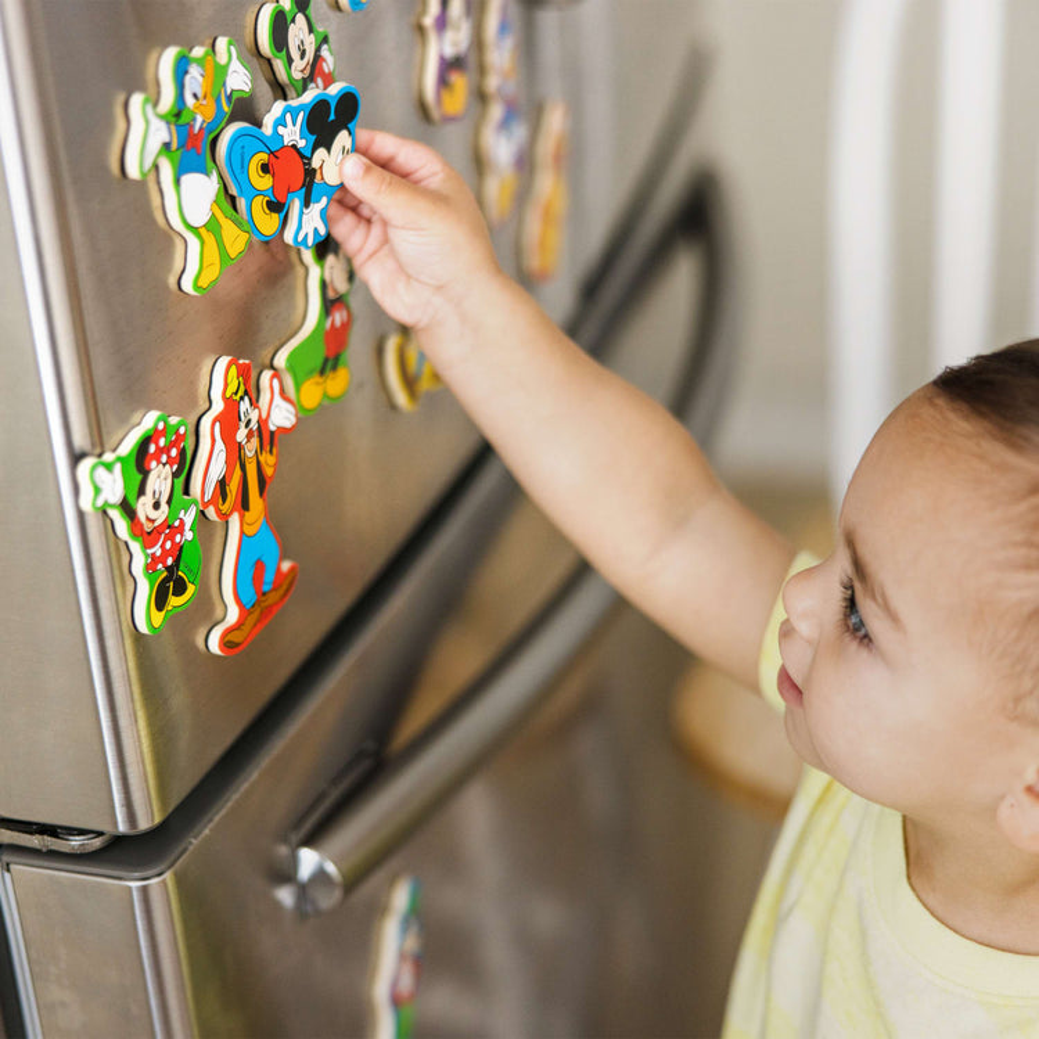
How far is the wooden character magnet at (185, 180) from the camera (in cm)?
74.7
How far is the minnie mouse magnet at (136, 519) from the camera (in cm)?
76.8
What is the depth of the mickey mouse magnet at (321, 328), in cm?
84.3
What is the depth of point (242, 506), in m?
0.810
